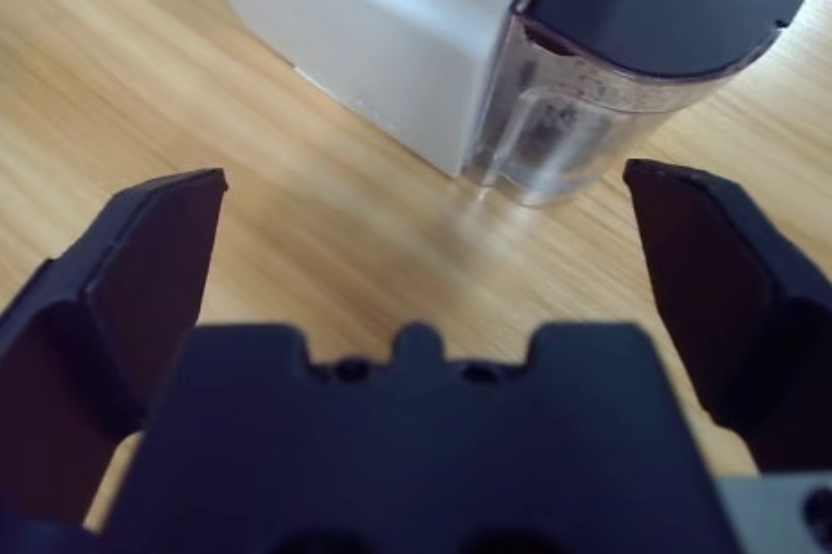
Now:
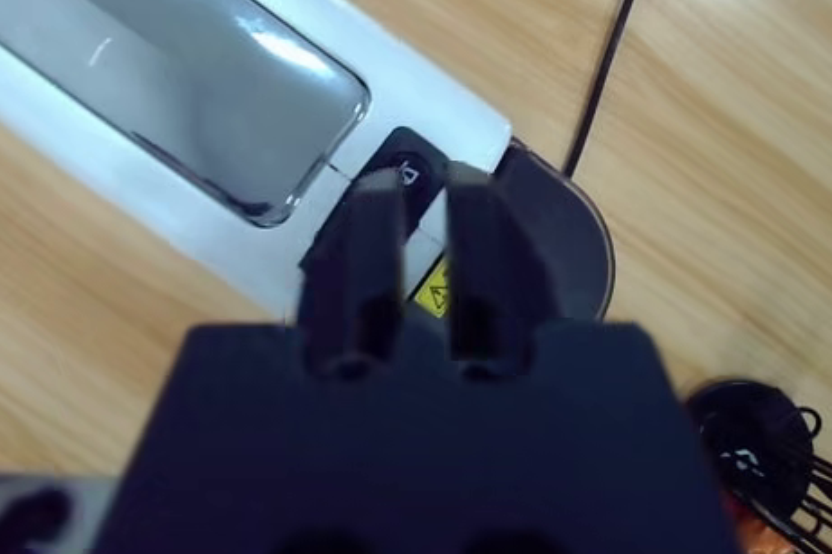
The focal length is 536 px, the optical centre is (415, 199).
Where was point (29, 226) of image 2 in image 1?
[116, 101]
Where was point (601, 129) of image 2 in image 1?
hidden
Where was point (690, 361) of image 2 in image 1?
out of view
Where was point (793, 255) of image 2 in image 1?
out of view
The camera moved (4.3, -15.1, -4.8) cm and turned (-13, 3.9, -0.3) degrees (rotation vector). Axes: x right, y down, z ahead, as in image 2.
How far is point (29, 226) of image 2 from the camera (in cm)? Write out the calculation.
Same point in image 1: (116, 101)
Lens distortion: small
With the camera's turn undone = (116, 101) rotated by (13, -3.9, 0.3) degrees = (42, -42)
Disparity in y = -42 - 226 = -268 px
Pixels from centre = -42 - 199 = -241 px
Depth = (focal length * move down - pixels from centre * move ahead) / disparity = (536 * (-15.1) - (-241) * (-4.8)) / (-268) = (-8093.6 - 1156.8) / (-268) = -9250.4 / (-268) = 34.5 cm
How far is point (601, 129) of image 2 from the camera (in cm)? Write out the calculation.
Same point in image 1: hidden, so can't triangulate
Estimated depth ~ 37.6 cm
